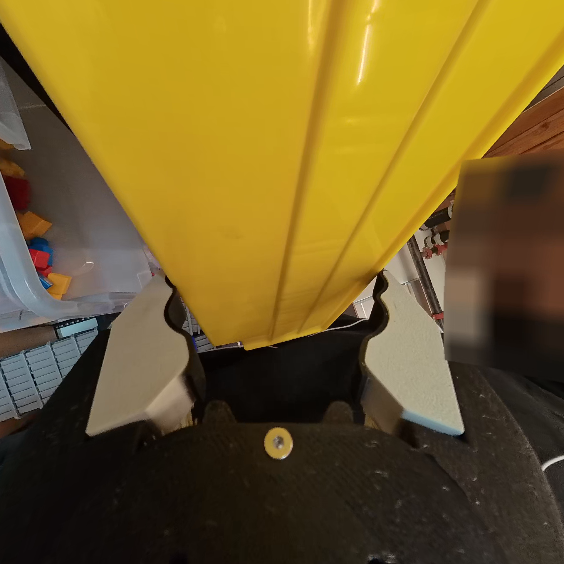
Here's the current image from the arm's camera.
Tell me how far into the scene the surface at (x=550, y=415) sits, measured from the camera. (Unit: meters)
0.203 m
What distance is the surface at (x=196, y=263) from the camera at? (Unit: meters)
0.097 m
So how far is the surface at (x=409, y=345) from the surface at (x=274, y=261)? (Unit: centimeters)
6.1 cm
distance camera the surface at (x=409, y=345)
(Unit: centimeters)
7.8 cm
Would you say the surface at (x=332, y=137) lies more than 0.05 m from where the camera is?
Yes
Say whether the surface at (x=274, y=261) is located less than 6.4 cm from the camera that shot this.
No
